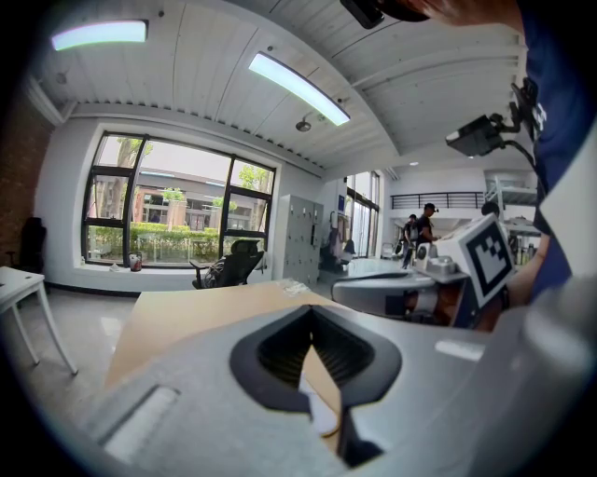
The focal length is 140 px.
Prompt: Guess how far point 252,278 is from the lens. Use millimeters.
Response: 2344 millimeters

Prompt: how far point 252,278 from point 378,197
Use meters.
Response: 4.545 meters

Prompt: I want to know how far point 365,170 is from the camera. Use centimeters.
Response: 242.0 centimeters

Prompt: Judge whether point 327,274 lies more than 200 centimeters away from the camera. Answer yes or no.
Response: Yes

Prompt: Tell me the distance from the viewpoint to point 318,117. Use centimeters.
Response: 160.1 centimeters

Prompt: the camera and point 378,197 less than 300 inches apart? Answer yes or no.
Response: Yes

